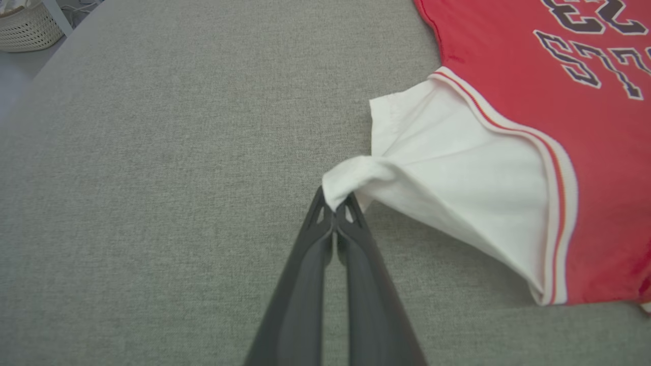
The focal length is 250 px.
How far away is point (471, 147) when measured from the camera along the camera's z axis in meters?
0.134

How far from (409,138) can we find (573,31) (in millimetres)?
207

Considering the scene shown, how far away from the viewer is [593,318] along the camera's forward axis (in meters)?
0.120

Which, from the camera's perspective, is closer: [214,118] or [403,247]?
[403,247]

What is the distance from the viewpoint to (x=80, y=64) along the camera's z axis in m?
0.232

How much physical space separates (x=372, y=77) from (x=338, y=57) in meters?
0.035

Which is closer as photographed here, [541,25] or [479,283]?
[479,283]

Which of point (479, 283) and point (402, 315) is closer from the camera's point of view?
point (402, 315)

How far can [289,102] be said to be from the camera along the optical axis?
0.181 m

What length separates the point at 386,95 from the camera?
0.167 meters

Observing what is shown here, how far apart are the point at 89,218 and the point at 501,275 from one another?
0.803ft

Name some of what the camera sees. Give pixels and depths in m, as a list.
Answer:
- white sleeve (447, 173): 0.121 m

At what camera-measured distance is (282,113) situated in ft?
0.580

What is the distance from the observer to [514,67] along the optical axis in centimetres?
18.0

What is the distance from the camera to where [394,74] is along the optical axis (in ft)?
0.615

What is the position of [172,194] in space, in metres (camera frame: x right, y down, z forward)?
(-0.096, 0.013, 0.154)

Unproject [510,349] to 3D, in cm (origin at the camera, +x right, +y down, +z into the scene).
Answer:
(9.2, 8.8, 11.8)

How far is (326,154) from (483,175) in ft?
0.288
